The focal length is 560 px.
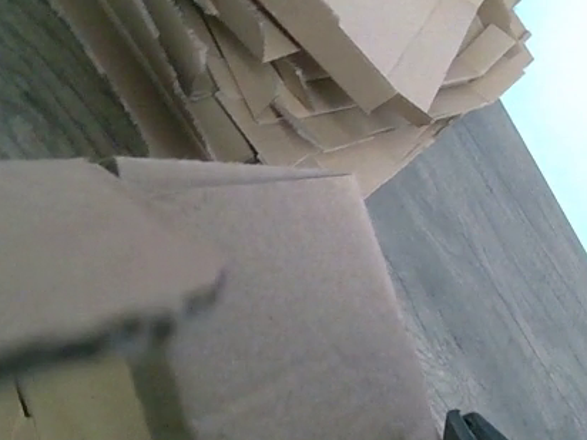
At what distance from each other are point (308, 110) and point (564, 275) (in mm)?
341

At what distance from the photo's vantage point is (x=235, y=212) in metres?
0.08

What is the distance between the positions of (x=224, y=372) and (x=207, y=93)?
0.25 meters

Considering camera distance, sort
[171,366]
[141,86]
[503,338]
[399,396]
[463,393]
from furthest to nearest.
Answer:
[503,338]
[463,393]
[141,86]
[399,396]
[171,366]

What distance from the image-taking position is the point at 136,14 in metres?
0.24

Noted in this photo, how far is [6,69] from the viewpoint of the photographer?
0.843 ft

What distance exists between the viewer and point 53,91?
0.27 meters

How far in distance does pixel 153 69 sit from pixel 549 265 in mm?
405

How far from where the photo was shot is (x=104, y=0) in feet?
0.84

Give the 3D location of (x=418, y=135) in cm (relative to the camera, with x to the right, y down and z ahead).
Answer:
(9.4, -6.3, 41.6)

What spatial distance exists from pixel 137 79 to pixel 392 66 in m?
0.15

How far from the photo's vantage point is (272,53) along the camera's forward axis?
25.8 cm

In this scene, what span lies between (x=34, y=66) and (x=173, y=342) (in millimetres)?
242

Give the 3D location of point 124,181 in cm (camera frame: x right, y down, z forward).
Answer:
(-2.0, -0.5, 6.8)

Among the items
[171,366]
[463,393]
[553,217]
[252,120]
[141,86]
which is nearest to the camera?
[171,366]

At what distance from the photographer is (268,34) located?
26.0 cm

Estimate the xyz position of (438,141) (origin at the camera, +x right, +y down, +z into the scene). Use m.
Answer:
(0.118, -0.064, 0.450)

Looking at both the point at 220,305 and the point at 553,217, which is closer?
the point at 220,305

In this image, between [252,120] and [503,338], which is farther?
[503,338]

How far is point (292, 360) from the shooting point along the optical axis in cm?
7.6

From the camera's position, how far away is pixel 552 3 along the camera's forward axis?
50.2cm

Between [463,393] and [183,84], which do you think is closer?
[183,84]

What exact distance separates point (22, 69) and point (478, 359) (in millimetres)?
339
